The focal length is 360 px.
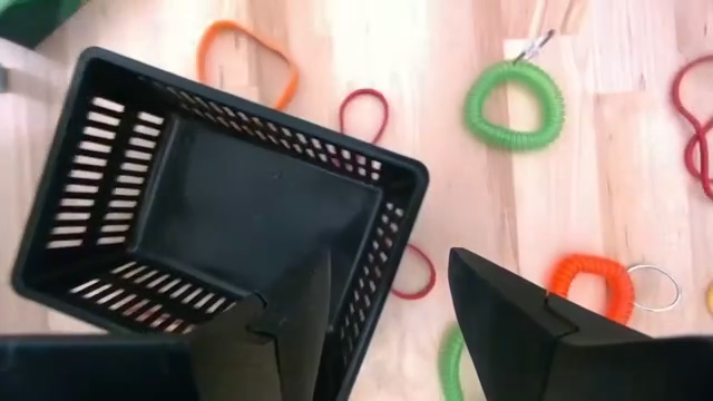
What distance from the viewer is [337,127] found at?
20.3 centimetres

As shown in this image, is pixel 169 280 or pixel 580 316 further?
pixel 169 280

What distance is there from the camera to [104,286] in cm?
17.3

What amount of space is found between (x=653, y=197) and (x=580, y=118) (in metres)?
0.058

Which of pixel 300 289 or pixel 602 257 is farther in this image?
pixel 602 257

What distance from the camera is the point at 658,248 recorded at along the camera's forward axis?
19.4cm

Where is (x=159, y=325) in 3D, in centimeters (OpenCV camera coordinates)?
(-9.1, 5.5, 16.3)

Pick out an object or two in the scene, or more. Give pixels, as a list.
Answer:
- black mesh tray [224,212]

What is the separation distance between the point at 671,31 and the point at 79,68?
0.952 feet

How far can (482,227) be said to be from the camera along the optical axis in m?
0.199

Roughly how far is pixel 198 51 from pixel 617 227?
25.4 cm

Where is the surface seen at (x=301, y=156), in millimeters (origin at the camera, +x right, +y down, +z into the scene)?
(-31, -26, 196)

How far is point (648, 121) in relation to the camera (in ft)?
0.637

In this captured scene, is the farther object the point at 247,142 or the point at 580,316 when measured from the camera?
the point at 247,142

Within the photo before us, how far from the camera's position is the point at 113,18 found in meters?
0.208

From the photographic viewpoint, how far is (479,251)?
0.199 m

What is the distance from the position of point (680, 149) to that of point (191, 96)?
0.251 m

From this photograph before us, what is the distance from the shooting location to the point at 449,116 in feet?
0.654
